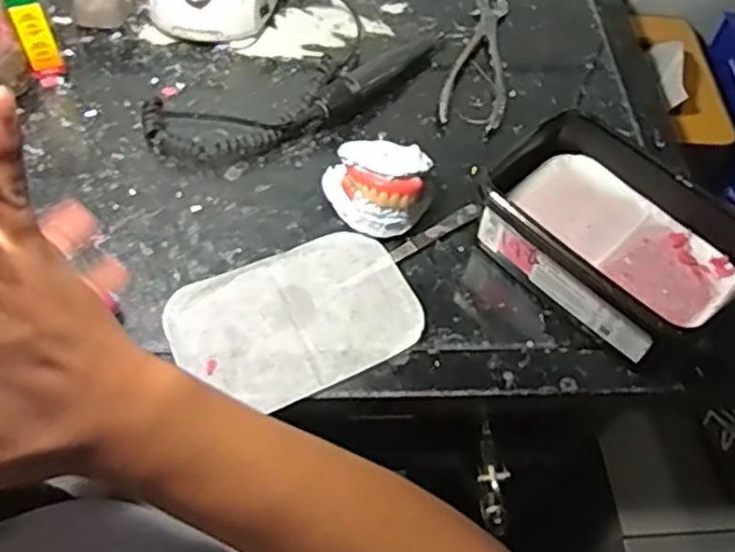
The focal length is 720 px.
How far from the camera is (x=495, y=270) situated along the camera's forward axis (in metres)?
0.551

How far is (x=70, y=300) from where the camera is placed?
323mm

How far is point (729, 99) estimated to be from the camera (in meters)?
0.841

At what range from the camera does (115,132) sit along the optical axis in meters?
0.595

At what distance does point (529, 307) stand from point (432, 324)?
76 mm

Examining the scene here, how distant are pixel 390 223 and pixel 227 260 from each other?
0.407 ft

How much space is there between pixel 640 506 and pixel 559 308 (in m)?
0.220

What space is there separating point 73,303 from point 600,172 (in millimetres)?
413

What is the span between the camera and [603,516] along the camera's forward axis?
0.634 meters

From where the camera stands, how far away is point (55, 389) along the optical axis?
0.311 m

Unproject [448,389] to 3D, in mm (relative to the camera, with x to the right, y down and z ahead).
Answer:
(56, 78, 496)

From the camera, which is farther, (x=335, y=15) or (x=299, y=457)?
(x=335, y=15)

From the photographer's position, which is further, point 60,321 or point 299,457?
point 299,457

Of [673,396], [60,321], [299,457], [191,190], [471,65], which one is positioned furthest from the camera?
[471,65]

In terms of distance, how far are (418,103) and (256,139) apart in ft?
0.505

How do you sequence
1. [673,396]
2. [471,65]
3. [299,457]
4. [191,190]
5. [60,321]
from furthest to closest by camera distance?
[471,65] > [191,190] > [673,396] > [299,457] > [60,321]

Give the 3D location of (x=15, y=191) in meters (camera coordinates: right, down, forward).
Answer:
(-0.150, -0.036, 0.311)

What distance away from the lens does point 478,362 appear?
507 mm

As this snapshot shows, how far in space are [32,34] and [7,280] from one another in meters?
0.366

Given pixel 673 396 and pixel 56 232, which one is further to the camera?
pixel 673 396

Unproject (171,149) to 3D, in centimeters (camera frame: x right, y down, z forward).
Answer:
(-15.7, -10.1, 58.2)

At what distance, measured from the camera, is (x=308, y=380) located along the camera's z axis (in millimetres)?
487

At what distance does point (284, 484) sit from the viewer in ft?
1.137
